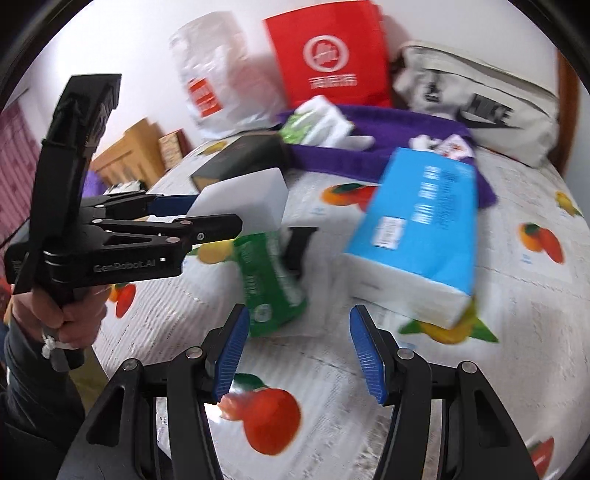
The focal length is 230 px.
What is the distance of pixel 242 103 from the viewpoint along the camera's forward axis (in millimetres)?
410

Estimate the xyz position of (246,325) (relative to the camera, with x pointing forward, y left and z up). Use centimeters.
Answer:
(11.2, 2.8, -3.9)

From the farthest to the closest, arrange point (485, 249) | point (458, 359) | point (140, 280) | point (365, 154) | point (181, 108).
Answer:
point (181, 108)
point (365, 154)
point (485, 249)
point (458, 359)
point (140, 280)

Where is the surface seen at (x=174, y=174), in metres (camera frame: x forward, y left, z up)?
(0.452, 0.294, 0.178)

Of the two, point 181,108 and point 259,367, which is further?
point 181,108

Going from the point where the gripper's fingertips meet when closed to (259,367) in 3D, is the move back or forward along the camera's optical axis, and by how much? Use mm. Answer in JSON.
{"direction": "forward", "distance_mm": 28}

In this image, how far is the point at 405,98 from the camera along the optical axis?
1.147ft

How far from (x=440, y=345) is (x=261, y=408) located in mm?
139

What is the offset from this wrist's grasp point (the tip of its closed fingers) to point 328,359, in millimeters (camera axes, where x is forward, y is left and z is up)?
(21, -20, -42)

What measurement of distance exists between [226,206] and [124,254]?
92 mm

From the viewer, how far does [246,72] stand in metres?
0.374

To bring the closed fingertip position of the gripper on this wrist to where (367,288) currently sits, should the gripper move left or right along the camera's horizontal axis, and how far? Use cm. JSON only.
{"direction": "right", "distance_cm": 4.8}

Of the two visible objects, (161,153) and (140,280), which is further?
(161,153)

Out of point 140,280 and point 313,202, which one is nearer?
point 140,280

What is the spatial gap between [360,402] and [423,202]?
0.148 m

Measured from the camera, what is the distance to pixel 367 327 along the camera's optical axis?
0.095 meters

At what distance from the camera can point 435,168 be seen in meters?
0.168

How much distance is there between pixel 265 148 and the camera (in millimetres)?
271

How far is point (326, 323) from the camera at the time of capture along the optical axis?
0.169m

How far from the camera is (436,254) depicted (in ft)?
0.397

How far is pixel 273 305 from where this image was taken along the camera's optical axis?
7.00 inches

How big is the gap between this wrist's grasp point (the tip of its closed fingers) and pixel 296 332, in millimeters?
48

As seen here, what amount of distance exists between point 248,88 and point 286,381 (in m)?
0.522

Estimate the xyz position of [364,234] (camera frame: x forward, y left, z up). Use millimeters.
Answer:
(146, -43, 11)

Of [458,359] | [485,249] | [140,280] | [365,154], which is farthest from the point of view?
[365,154]

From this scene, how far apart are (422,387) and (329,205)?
22.4 centimetres

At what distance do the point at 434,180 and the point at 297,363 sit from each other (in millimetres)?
183
